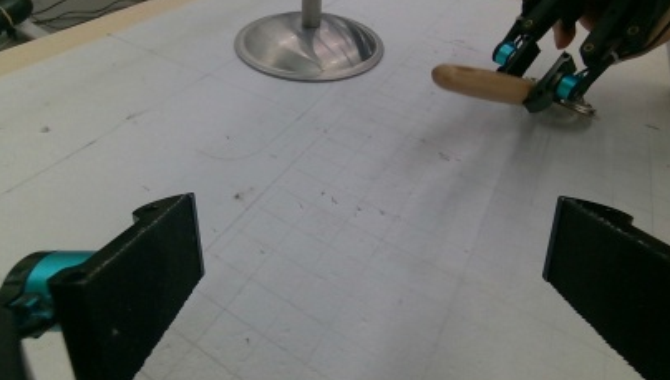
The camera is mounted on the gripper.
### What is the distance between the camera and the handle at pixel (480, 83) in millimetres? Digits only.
226

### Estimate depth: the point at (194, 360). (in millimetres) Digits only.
157

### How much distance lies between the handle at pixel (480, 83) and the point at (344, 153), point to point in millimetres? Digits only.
99

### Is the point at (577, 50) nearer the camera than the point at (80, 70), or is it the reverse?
point at (80, 70)

